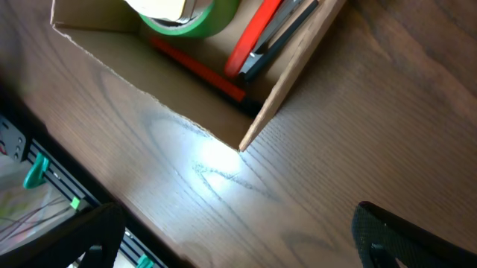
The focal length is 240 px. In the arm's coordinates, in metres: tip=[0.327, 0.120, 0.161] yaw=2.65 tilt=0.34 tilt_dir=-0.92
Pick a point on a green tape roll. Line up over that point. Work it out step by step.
Green tape roll: at (206, 25)
Where the gripper would land: (288, 121)
Gap right in the picture ≈ -0.073 m
Gap up in the picture ≈ 0.090 m
Picture right, in the arm's axes = (cos(yaw), sin(yaw)) = (cos(2.65), sin(2.65)) = (-0.882, 0.472)
Picture up, in the arm's axes = (-sin(yaw), cos(yaw)) = (-0.472, -0.882)
Move = gap right · picture right + gap up · picture up = -0.073 · (-0.882, 0.472) + 0.090 · (-0.472, -0.882) = (0.022, -0.114) m
Target = tip + move = (0.327, 0.120) + (0.022, -0.114) = (0.349, 0.006) m
Distance to move = √(0.022² + (-0.114)²) = 0.116 m
Lined up before moving (within 0.02 m)? 0.116 ≥ 0.02, so no
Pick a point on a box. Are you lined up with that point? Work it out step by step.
Box: at (100, 23)
Where the gripper would land: (288, 121)
Gap right in the picture ≈ -0.180 m
Gap up in the picture ≈ 0.095 m
Picture right, in the arm's axes = (cos(yaw), sin(yaw)) = (cos(2.65), sin(2.65)) = (-0.882, 0.472)
Picture up, in the arm's axes = (-sin(yaw), cos(yaw)) = (-0.472, -0.882)
Move = gap right · picture right + gap up · picture up = -0.180 · (-0.882, 0.472) + 0.095 · (-0.472, -0.882) = (0.114, -0.169) m
Target = tip + move = (0.327, 0.120) + (0.114, -0.169) = (0.441, -0.049) m
Distance to move = √(0.114² + (-0.169)²) = 0.204 m
Lined up (within 0.02 m)? 0.204 ≥ 0.02, so no
